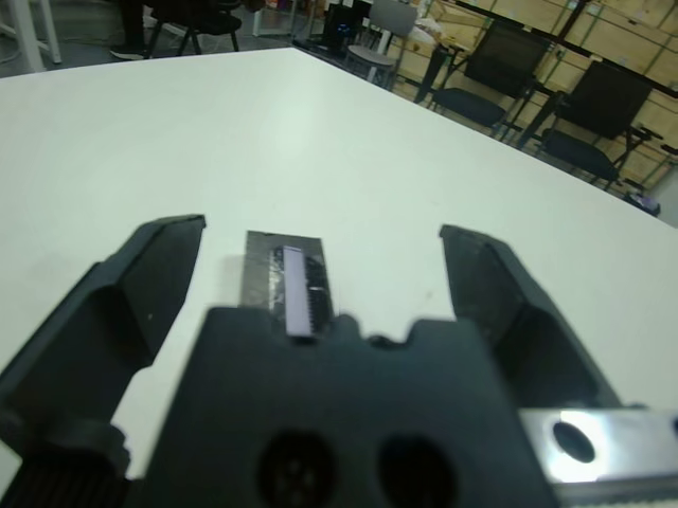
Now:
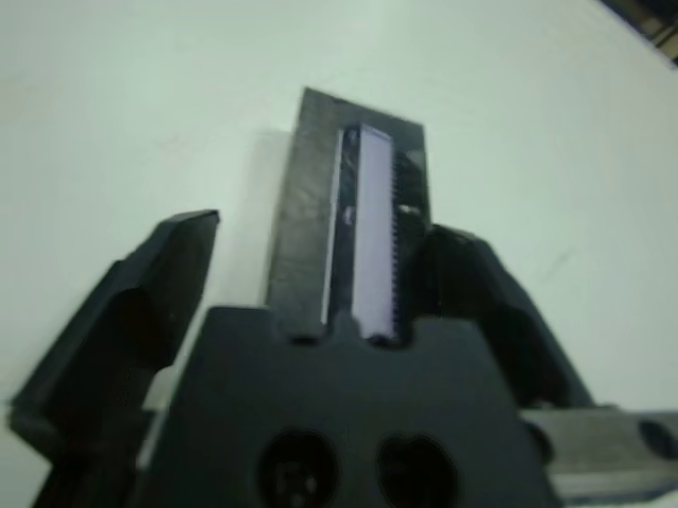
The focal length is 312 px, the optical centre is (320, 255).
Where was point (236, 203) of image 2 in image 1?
[199, 314]
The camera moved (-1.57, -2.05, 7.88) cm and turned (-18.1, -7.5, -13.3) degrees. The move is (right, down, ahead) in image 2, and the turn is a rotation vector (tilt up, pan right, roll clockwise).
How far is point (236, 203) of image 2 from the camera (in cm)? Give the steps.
Same point in image 1: (199, 314)
Lens distortion: small
Corrected for the turn = (199, 314) rotated by (18.1, 7.5, 13.3) degrees = (245, 191)
Shift in y = 191 − 203 = -12 px
Pixels from centre = 191 − 255 = -64 px
Depth = (focal length × move down − pixels from centre × move ahead) ÷ shift = (312 × (-2.05) − (-64) × 7.88) ÷ (-12) = (-639.6 − (-504.32)) ÷ (-12) = -135.28 ÷ (-12) = 11.3 cm
